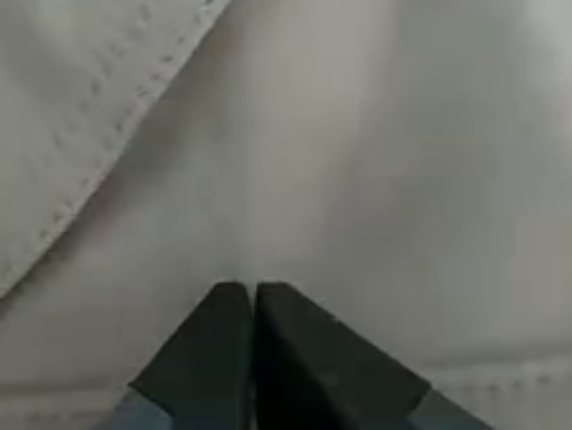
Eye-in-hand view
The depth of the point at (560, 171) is 12.3cm.
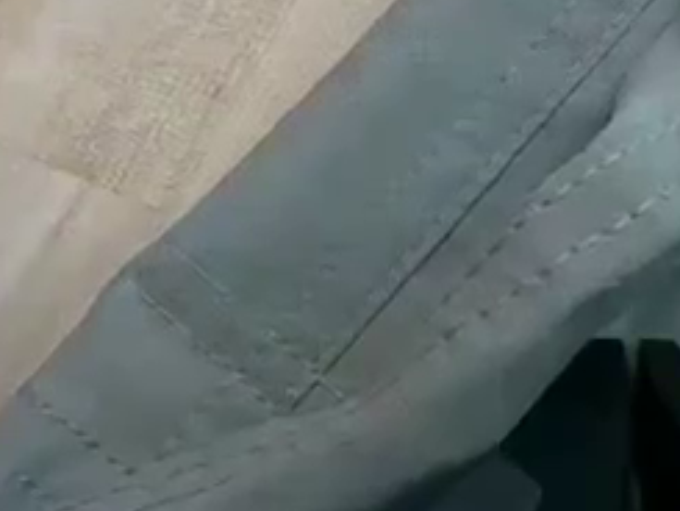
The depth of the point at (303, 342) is 11.0cm.
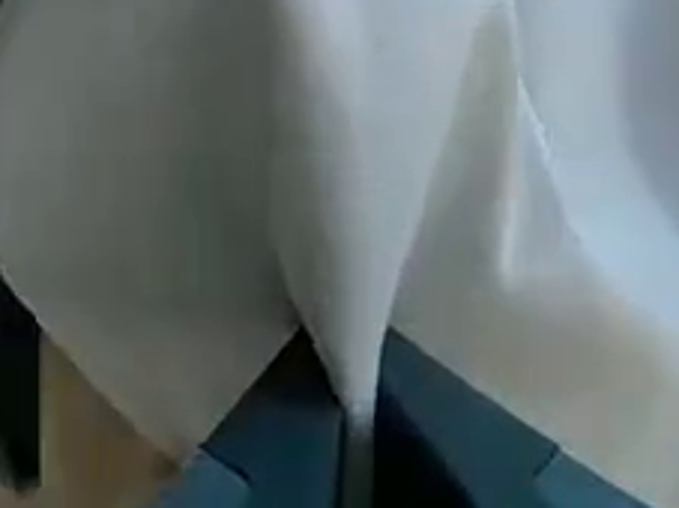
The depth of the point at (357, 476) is 8.7cm.
